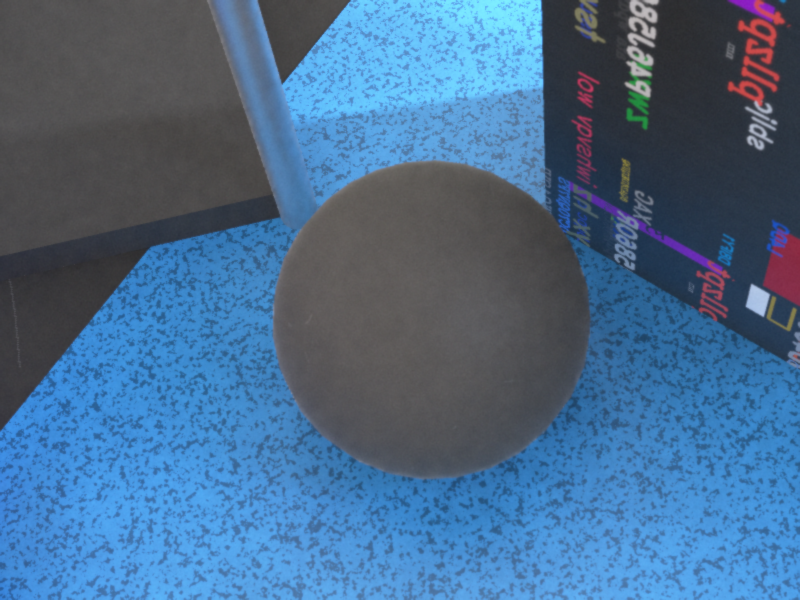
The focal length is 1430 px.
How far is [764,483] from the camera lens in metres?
0.31

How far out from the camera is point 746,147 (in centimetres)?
26.8

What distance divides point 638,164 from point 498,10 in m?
0.10

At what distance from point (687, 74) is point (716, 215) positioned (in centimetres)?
4.2

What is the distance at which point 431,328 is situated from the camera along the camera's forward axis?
0.27 metres

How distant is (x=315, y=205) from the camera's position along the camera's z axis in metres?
0.35

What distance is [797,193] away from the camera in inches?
10.60

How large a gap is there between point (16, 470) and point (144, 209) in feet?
0.23

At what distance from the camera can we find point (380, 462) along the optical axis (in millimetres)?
288

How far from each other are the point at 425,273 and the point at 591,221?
0.07 metres

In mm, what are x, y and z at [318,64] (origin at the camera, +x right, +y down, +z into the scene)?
(-22, -62, 378)

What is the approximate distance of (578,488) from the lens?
1.037 ft

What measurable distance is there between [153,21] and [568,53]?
13.8 cm

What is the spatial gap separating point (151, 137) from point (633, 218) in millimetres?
124

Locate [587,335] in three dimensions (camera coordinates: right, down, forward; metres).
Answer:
(0.038, 0.007, 0.292)

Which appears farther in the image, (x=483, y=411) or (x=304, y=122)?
(x=304, y=122)

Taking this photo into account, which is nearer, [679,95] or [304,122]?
[679,95]

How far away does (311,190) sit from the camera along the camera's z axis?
0.35m

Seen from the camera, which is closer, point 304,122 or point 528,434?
point 528,434

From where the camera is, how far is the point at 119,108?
1.194ft

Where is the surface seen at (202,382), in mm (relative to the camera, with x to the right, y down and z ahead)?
(-47, 19, 338)
